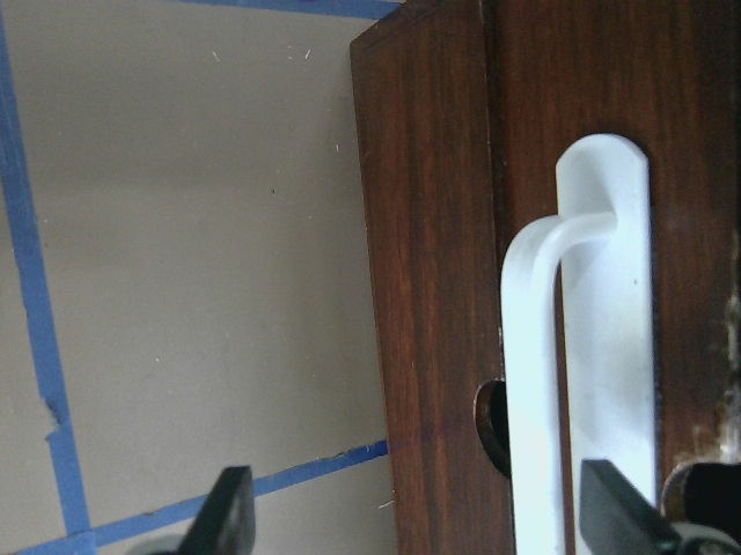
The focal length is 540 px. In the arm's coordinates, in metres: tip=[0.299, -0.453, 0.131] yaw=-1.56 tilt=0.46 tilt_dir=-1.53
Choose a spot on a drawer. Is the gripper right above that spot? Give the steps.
Drawer: at (427, 231)
Where the gripper would land: (282, 372)
Offset right in the image ≈ 0.047 m
Offset up in the image ≈ 0.073 m
Image right, in the arm's axes = (cos(yaw), sin(yaw)) = (cos(-1.56), sin(-1.56)) = (0.011, -1.000)
Image up, in the arm's axes = (-sin(yaw), cos(yaw)) = (1.000, 0.011)
Move = offset right * image right + offset up * image up = 0.047 * (0.011, -1.000) + 0.073 * (1.000, 0.011) = (0.074, -0.046) m
Goal = tip + move = (0.299, -0.453) + (0.074, -0.046) = (0.373, -0.499) m
Distance to move = sqrt(0.074^2 + (-0.046)^2) = 0.087 m
Lined up (within 0.02 m)? 0.087 >= 0.02, so no
